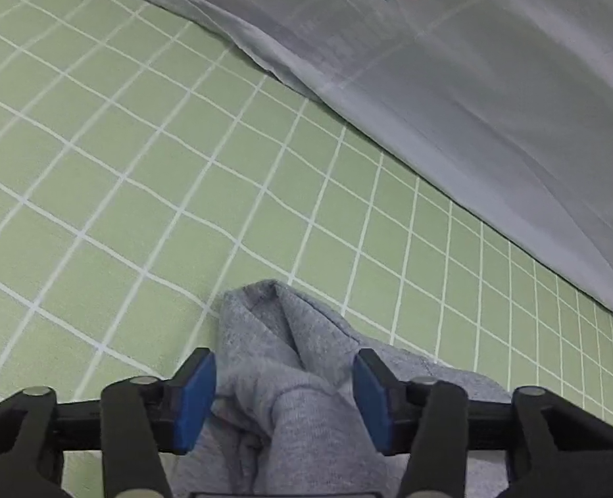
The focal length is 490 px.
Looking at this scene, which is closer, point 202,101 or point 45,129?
point 45,129

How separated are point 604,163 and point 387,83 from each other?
0.757ft

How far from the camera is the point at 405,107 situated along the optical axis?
421mm

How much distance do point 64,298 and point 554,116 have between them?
1.351 feet

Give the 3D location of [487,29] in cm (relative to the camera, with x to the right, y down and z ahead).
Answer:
(14.8, -17.6, 35.1)

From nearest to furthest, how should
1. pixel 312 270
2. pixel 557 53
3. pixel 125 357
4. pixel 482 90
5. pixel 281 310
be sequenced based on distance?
pixel 125 357 < pixel 281 310 < pixel 312 270 < pixel 557 53 < pixel 482 90

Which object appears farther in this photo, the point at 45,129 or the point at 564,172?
the point at 564,172

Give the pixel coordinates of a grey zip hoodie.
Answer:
(292, 364)

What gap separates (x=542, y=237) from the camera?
46.3 cm

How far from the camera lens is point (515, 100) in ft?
1.294

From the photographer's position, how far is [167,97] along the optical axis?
1.025 feet

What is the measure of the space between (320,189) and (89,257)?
0.554 ft

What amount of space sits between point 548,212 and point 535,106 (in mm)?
122

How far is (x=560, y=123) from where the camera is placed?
398 mm

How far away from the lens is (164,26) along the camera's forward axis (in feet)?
1.139

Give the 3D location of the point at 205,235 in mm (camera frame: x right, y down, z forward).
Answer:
(-57, -8, 275)

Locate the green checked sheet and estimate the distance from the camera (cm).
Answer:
(35, 193), 23.2 cm

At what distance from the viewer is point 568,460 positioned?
0.215 ft

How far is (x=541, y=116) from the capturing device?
39.8 cm
